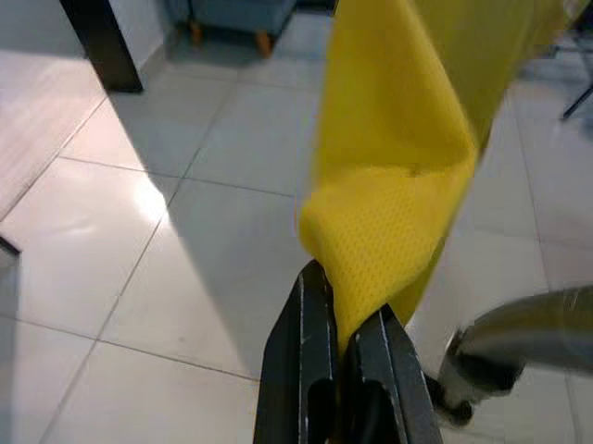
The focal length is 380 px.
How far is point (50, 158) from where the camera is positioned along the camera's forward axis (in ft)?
4.045

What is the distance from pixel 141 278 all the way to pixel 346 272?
102.9cm

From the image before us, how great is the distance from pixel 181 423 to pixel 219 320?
0.781ft

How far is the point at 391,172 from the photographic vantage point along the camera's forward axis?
102 mm

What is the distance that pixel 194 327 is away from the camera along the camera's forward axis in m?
0.933

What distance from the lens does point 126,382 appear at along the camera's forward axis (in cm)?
86.4

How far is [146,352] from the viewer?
89.6cm

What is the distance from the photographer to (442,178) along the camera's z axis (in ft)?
0.320

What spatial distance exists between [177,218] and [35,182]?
488 millimetres

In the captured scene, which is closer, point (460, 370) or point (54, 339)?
point (460, 370)

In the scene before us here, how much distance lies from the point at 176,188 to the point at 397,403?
1.192m

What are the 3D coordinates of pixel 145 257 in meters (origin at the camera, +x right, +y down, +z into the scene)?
(-0.427, 0.106, 1.033)

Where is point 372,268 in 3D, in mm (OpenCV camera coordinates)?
(14, 10, 75)

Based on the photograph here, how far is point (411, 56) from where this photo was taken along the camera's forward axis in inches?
3.81

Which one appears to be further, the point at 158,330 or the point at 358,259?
the point at 158,330

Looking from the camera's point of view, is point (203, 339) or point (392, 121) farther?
point (203, 339)

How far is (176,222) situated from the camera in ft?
3.619

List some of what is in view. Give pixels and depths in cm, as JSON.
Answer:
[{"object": "shirt", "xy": [398, 186], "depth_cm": 9.4}]
